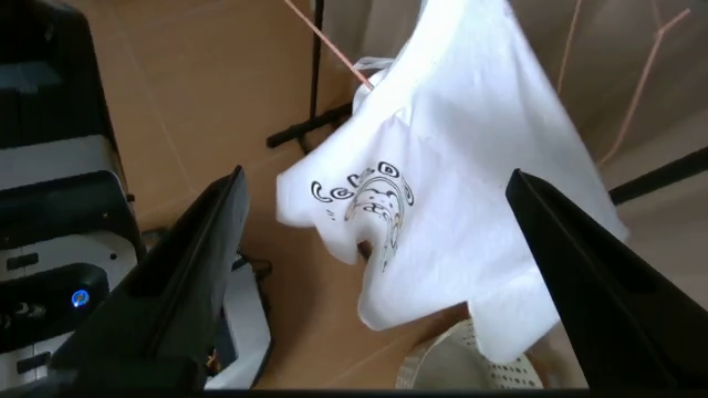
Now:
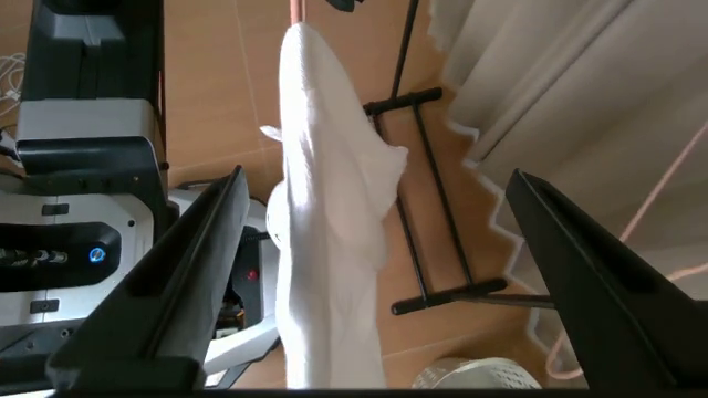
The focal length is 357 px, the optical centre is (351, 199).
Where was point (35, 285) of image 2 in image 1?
[20, 343]
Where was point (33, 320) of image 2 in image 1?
[24, 379]
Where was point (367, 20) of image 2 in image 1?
[270, 53]
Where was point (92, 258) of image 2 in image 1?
[75, 302]
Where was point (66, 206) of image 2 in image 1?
[35, 255]
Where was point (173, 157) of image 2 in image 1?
hidden
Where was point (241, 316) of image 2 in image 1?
[212, 363]
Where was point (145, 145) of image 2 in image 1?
[109, 178]
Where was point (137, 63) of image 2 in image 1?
[82, 103]
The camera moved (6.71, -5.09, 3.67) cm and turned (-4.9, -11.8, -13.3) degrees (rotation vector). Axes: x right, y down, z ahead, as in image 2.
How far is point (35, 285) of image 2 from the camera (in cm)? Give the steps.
Same point in image 1: (20, 343)
Lens distortion: too large to triangulate
Depth by eye: about 36.1 cm
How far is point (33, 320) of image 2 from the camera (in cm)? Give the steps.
Same point in image 1: (24, 379)
Lens distortion: small
Without the rotation = (24, 379) rotated by (4.9, 11.8, 13.3) degrees = (123, 262)
Disparity in x = 123 - 33 = 90 px
Pixels from centre = 123 - 351 = -228 px
Depth = (focal length * move right - pixels from centre * move ahead) / disparity = (357 * 6.71 - (-228) * 3.67) / 90 = (2395.47 - (-836.76)) / 90 = 3232.23 / 90 = 35.9 cm
